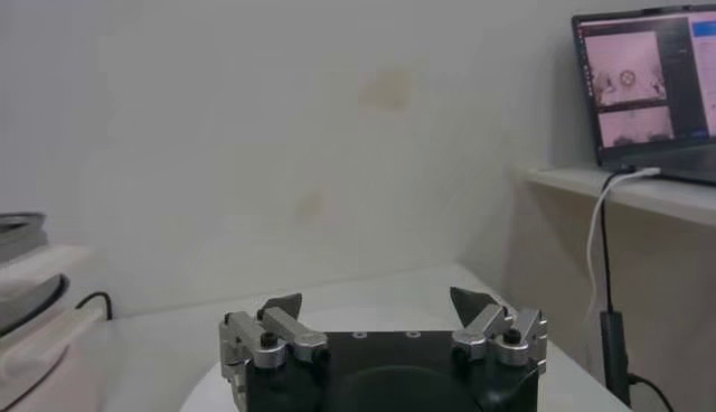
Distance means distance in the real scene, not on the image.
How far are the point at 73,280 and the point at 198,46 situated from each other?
16.84 inches

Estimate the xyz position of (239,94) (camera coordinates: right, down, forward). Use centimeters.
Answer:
(-19.5, -19.1, 59.3)

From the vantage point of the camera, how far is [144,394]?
42.5 cm

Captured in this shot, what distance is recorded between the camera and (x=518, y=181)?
72.7cm

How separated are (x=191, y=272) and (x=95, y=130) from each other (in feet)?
0.88

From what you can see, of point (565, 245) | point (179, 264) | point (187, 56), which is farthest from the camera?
point (565, 245)

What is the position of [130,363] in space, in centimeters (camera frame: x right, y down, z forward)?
(-31.0, 20.2, 49.0)

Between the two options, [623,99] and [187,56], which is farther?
[623,99]

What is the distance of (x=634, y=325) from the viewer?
0.82 meters

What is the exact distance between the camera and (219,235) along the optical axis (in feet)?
2.06

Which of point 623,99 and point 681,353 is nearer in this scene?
point 623,99

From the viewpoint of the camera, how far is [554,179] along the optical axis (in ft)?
2.13

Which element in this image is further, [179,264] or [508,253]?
[508,253]

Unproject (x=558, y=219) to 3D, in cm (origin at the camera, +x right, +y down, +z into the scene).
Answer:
(41.1, 1.5, 76.0)

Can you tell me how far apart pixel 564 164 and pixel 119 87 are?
0.81 m

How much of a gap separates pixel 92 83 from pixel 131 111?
6.6cm

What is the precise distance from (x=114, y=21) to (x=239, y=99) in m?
0.21

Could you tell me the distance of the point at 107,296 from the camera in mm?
608

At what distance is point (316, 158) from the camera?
2.089 feet

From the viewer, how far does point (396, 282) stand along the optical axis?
65.9 cm

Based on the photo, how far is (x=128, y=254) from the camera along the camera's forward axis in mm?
604

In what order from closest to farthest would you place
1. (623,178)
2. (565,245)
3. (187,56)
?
(623,178)
(187,56)
(565,245)

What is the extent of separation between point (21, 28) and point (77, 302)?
42.2cm
